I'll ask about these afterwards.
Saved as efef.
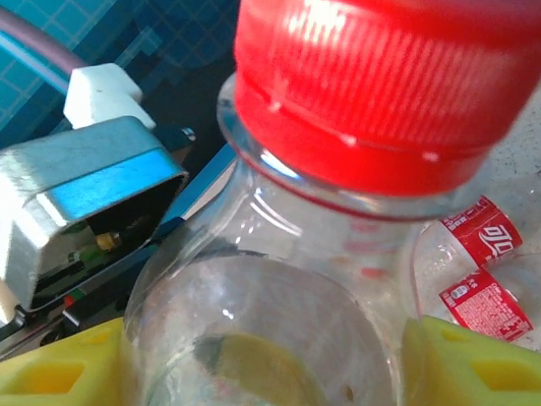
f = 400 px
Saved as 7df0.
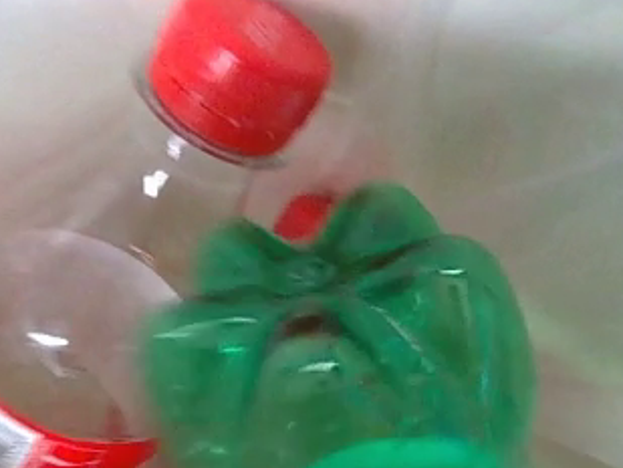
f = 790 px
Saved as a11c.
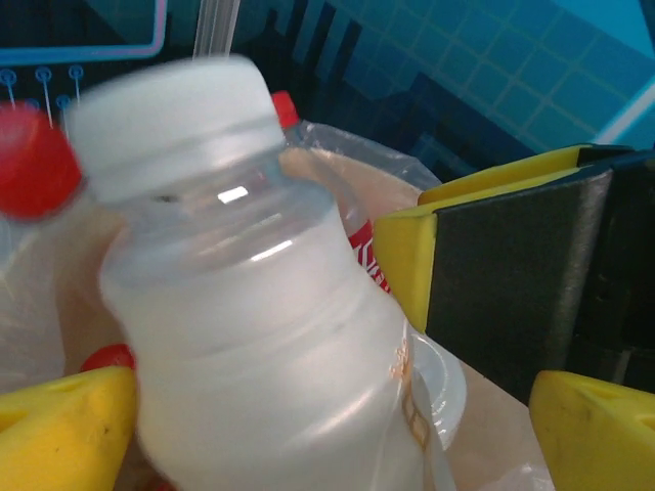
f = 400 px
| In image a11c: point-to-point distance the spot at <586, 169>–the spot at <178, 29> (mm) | 609 |
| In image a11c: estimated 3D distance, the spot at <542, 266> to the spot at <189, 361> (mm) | 78 |
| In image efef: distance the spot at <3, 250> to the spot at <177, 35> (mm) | 600 |
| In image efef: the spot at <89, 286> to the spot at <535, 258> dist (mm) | 355 |
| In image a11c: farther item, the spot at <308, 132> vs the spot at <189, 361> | spot at <308, 132> |
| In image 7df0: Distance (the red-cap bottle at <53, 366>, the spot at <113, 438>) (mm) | 20 |
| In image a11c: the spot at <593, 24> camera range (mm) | 336 |
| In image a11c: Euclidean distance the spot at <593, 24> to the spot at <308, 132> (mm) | 286 |
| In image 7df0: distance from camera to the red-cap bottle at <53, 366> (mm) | 165 |
